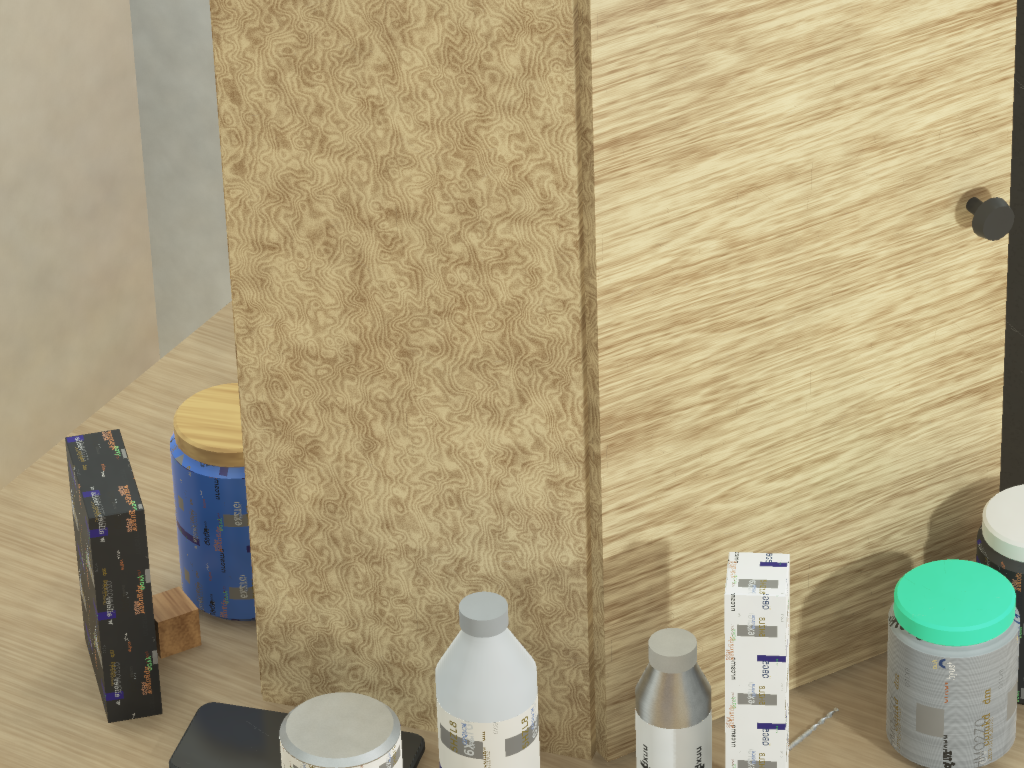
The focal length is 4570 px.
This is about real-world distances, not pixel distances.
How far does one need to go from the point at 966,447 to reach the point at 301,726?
19.15 inches

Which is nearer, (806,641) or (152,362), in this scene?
(806,641)

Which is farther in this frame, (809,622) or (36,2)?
(36,2)

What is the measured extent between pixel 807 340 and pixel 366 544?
309mm

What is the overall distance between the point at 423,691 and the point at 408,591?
3.09 inches

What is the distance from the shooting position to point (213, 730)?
2.956 meters

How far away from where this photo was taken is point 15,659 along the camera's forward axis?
9.975ft

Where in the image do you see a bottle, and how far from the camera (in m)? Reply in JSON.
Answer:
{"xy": [673, 705], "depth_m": 2.830}

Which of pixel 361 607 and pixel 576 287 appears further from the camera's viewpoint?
pixel 361 607

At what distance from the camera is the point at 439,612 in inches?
114.40

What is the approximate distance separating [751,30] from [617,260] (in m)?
0.159

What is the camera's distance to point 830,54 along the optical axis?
273.8 cm

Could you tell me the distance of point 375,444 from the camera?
9.348ft

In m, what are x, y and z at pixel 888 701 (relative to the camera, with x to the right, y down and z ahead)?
(0.240, 0.202, 2.916)

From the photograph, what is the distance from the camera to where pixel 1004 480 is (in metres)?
3.552

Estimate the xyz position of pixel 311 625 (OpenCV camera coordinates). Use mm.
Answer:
(-129, 156, 2946)

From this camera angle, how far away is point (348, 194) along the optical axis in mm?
2753

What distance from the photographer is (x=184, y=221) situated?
14.908ft
